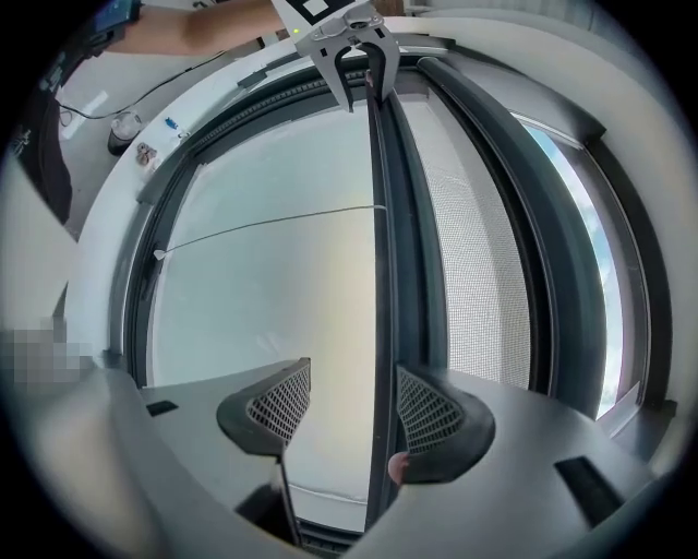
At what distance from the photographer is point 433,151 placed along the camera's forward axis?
22.8 centimetres

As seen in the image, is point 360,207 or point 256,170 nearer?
point 360,207

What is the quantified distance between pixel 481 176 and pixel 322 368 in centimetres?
37.1

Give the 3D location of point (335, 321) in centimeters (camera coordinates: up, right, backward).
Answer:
(-4.9, -2.1, -19.6)

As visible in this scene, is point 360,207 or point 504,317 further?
point 360,207

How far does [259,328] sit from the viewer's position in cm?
21.4

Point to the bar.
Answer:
(384, 273)

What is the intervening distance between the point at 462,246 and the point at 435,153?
182 mm

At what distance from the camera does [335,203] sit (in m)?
0.237

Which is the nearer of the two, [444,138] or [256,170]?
[444,138]

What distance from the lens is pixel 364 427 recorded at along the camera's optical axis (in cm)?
15.8

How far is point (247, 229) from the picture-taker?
0.865 ft

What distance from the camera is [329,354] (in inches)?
7.40

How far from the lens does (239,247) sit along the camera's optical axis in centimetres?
25.8

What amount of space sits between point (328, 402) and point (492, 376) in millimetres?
198

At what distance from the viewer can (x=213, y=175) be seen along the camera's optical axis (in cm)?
36.3

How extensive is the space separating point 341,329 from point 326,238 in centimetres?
12.4

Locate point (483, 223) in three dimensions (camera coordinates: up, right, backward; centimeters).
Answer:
(7.9, 17.8, -18.2)
